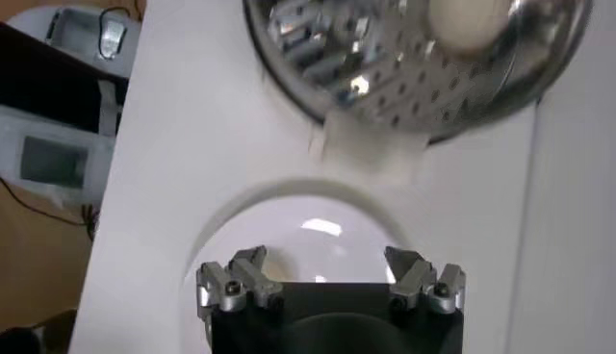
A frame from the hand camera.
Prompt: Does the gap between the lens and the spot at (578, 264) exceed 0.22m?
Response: Yes

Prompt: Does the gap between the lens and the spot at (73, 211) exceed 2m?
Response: No

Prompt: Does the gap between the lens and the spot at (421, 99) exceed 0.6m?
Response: No

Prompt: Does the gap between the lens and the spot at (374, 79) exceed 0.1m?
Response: Yes

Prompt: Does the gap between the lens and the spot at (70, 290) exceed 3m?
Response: No

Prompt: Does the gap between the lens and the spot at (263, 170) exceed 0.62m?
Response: No

